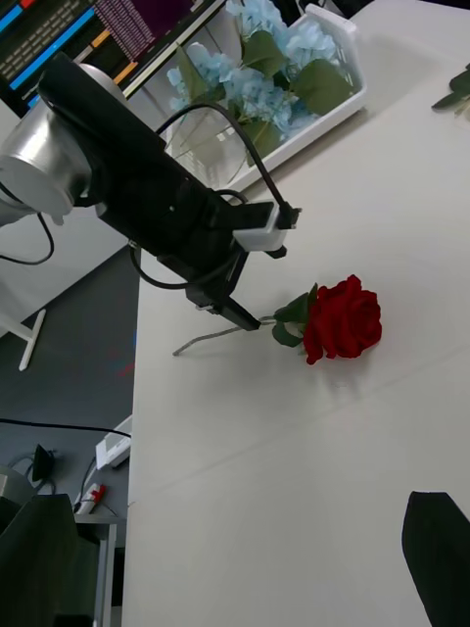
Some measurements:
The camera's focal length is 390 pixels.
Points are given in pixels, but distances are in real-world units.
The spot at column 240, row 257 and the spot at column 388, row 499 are 24.9 centimeters apart.
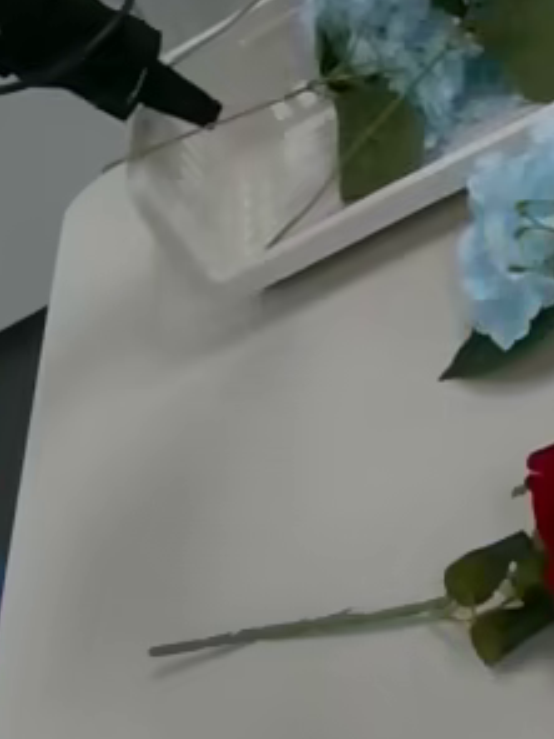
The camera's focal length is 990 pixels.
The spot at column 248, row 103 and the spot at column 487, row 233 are 42.3 centimeters apart.
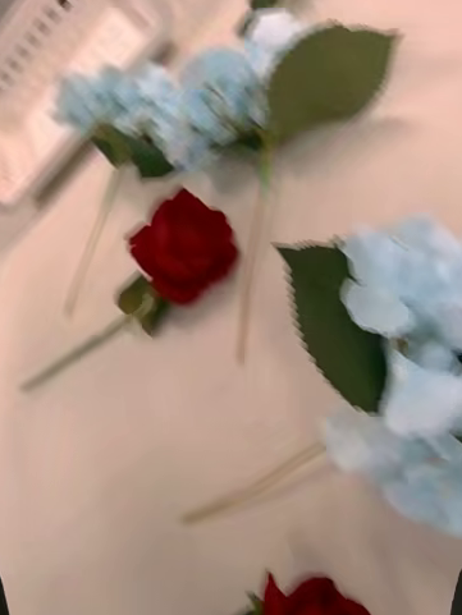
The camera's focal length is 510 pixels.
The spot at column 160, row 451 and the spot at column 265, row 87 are 30.5 centimeters apart.
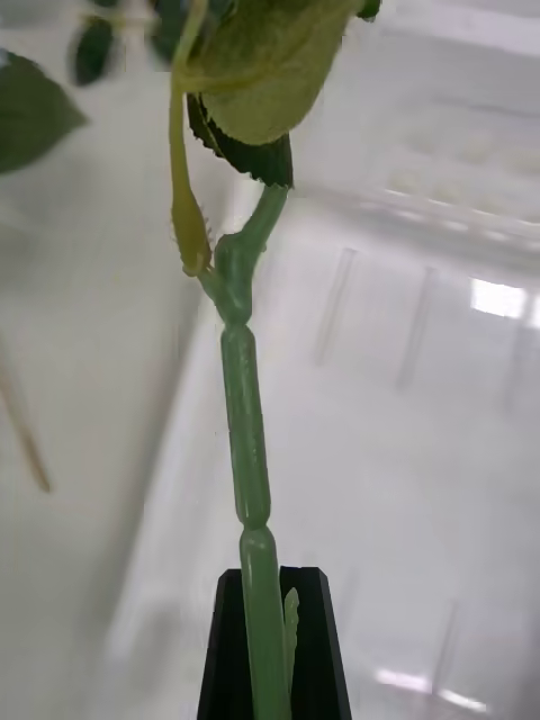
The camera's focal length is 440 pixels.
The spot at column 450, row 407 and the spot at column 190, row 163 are 21.5 centimeters apart.
